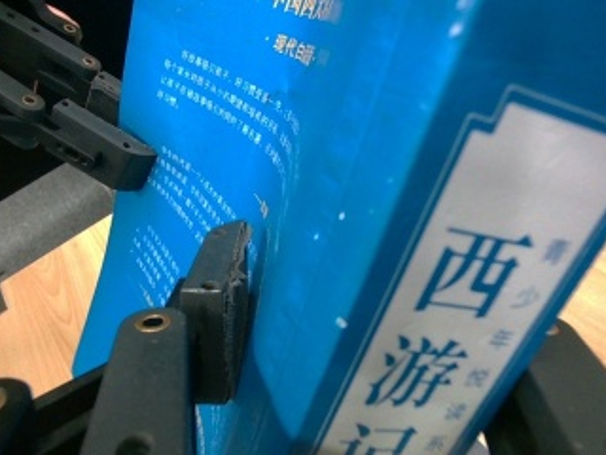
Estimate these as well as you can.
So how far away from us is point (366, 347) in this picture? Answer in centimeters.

5.3 cm

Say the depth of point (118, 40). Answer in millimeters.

1198 mm

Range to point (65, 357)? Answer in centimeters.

33.1 cm

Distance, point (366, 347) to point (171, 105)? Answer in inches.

5.0 in

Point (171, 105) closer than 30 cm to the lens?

yes

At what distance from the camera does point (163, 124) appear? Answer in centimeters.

15.4 cm

